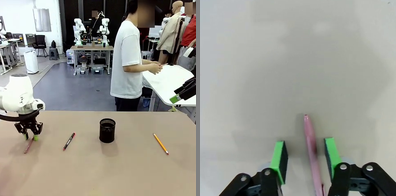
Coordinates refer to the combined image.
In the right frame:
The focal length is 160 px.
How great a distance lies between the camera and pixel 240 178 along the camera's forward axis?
0.312ft

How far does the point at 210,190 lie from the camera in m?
0.207

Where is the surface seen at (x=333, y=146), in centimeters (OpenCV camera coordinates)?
(3.0, 4.1, 12.9)

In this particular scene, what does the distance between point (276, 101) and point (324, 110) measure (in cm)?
4.2

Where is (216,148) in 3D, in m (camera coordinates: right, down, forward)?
(-0.096, 0.057, 0.167)

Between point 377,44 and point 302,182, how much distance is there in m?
0.168

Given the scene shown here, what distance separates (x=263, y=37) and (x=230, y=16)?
3.6 cm

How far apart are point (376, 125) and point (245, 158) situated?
0.478 ft

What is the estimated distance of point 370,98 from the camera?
0.133m

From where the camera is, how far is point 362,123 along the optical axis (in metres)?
0.143

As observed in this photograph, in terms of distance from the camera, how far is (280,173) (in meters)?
0.107

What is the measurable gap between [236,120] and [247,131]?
0.052ft

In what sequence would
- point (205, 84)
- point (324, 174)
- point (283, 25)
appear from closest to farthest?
point (283, 25) → point (205, 84) → point (324, 174)

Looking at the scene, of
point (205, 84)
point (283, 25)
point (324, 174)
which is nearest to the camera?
point (283, 25)

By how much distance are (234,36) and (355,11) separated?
0.099m

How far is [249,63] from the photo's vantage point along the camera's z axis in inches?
5.09

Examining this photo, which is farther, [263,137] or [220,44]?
[263,137]

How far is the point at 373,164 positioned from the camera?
98mm

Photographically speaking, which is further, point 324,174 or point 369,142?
point 324,174

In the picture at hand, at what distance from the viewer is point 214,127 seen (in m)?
0.157

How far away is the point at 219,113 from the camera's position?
0.150m

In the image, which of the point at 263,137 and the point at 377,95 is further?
the point at 263,137

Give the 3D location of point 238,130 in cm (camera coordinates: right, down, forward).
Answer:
(-6.1, 3.3, 15.5)
